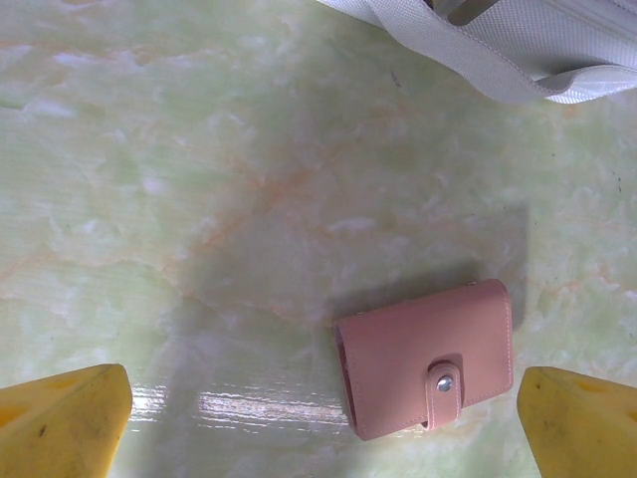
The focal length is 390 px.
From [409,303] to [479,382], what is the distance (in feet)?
0.23

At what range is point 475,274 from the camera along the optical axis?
0.827 feet

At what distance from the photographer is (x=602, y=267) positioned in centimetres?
28.3

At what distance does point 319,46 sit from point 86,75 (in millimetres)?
118

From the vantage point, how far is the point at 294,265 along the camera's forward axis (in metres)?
0.22

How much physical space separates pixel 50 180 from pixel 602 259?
35.1cm

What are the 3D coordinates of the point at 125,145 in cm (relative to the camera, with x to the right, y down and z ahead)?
(-9.4, -4.5, 19.0)

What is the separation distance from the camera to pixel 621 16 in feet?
0.53

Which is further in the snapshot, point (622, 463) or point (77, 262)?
point (77, 262)

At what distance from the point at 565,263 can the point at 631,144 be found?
10.1 centimetres

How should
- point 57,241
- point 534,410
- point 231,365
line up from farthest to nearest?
point 231,365 → point 57,241 → point 534,410

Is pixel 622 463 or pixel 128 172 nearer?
pixel 622 463

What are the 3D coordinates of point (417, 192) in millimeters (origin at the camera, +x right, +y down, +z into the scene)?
(60, -28, 236)

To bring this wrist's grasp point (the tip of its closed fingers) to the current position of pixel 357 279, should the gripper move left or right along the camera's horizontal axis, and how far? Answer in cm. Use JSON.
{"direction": "right", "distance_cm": 2.2}

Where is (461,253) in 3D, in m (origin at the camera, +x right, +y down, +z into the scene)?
(0.091, 0.009, 0.248)

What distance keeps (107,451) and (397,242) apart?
181 mm

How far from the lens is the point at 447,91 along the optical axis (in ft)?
0.78

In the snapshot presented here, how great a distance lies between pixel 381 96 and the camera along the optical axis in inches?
8.86

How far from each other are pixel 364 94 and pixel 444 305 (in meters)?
0.13

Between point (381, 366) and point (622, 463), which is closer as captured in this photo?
point (622, 463)

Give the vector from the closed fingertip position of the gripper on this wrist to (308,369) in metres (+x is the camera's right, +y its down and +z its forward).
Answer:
(-0.007, 0.046, 0.130)

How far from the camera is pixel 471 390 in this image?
23.4 cm

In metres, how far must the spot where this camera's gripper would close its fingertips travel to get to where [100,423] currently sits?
0.05

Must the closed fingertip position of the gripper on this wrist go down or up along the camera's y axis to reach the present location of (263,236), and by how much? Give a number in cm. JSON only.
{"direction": "up", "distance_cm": 3.1}

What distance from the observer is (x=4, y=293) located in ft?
0.59

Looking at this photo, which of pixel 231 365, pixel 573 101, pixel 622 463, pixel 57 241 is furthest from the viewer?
pixel 573 101

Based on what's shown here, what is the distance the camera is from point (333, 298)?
22.6cm
